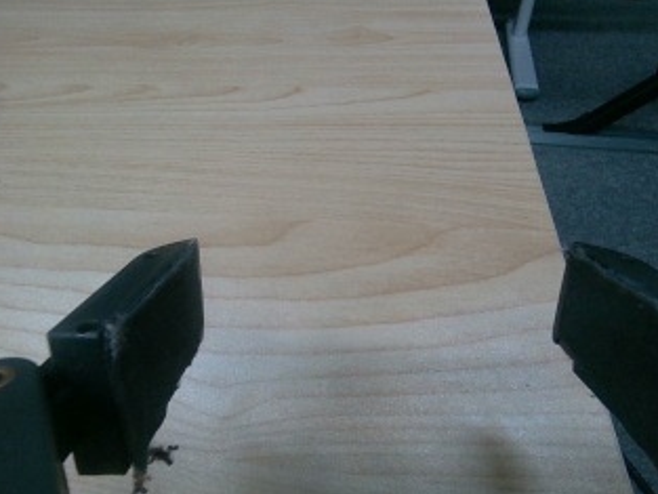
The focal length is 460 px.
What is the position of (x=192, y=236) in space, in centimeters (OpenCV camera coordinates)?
(-5.1, -0.4, 17.0)

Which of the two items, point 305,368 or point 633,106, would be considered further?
point 633,106

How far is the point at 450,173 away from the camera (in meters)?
0.19

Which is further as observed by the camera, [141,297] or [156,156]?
[156,156]

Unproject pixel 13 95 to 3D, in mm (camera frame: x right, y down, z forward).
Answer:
(-172, -83, 249)

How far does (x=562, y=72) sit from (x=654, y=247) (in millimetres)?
687

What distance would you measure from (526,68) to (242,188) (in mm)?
1404

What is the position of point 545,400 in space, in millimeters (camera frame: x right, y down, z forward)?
(59, 42, 123)

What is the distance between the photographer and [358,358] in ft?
0.44

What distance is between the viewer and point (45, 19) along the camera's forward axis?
324 mm

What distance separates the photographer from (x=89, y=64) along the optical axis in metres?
0.27

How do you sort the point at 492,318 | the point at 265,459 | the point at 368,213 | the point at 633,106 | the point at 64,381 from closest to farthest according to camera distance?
the point at 64,381 → the point at 265,459 → the point at 492,318 → the point at 368,213 → the point at 633,106

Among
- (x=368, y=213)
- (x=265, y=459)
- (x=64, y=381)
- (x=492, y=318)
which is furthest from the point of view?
(x=368, y=213)

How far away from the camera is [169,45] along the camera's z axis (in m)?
0.28

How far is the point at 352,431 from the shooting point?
120 mm

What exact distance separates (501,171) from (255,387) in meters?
0.13

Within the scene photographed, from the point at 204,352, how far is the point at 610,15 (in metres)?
2.09

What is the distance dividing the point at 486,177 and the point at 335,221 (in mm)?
66

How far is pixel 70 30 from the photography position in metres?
0.31

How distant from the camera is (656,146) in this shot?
3.910 ft

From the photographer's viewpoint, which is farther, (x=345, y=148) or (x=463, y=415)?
(x=345, y=148)

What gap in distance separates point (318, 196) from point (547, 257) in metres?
0.09

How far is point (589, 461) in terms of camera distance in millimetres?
112
